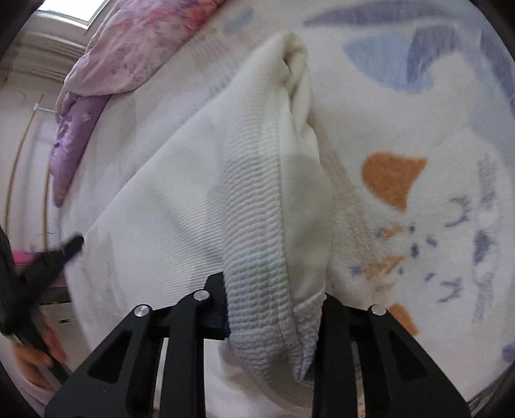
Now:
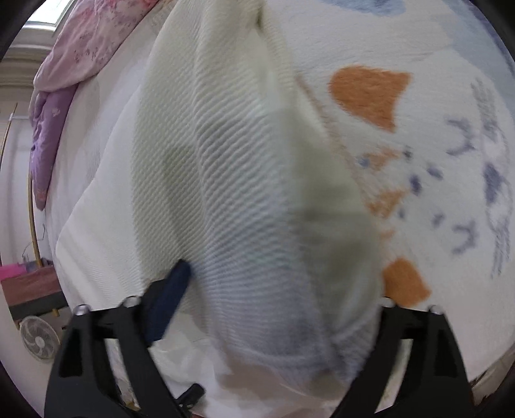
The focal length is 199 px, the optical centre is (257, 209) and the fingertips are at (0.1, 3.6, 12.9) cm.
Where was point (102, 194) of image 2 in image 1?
[135, 207]
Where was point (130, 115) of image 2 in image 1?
[175, 145]
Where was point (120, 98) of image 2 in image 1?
[163, 126]
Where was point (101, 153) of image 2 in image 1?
[137, 169]
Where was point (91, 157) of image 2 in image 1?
[126, 171]
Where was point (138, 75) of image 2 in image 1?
[183, 107]
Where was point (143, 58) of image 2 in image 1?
[187, 90]
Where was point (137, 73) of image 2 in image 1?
[182, 105]
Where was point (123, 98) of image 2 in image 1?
[168, 127]
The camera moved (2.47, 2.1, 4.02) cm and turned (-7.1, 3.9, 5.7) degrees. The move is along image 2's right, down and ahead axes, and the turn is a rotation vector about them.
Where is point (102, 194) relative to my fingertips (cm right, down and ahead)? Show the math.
In image 1: (135, 207)
Lens distortion: too large to triangulate
Estimated depth ≈ 16.2 cm
Right of the camera ≈ -16.3 cm
Down from the camera ≈ -1.6 cm
Offset = (right, down, depth) − fingertips = (-16.3, -1.6, 16.2) − (0.1, 3.6, 12.9) = (-16.4, -5.2, 3.3) cm
Between the fingers? no
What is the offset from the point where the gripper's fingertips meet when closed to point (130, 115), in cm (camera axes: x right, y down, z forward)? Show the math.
In image 1: (175, 145)
Lens distortion: too large to triangulate
Estimated depth ≈ 13.6 cm
Right of the camera ≈ -11.4 cm
Down from the camera ≈ -8.4 cm
Offset = (right, down, depth) − fingertips = (-11.4, -8.4, 13.6) − (0.1, 3.6, 12.9) = (-11.5, -12.0, 0.7) cm
Between the fingers? no
